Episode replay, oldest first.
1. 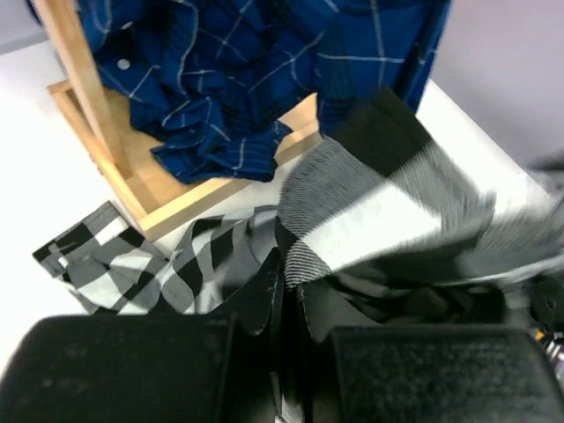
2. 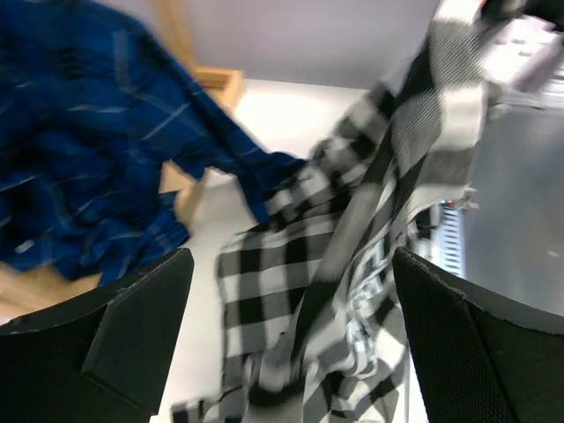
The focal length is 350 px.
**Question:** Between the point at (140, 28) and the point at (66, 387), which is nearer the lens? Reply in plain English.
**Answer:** The point at (66, 387) is in front.

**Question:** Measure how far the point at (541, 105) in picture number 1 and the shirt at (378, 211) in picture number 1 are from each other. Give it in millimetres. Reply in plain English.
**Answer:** Around 668 mm.

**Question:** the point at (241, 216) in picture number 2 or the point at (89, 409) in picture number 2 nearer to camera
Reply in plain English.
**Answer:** The point at (89, 409) in picture number 2 is closest.

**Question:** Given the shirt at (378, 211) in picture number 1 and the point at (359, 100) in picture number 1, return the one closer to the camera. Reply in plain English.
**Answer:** The shirt at (378, 211) in picture number 1 is closer to the camera.

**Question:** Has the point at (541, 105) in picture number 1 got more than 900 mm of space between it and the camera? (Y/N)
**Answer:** N

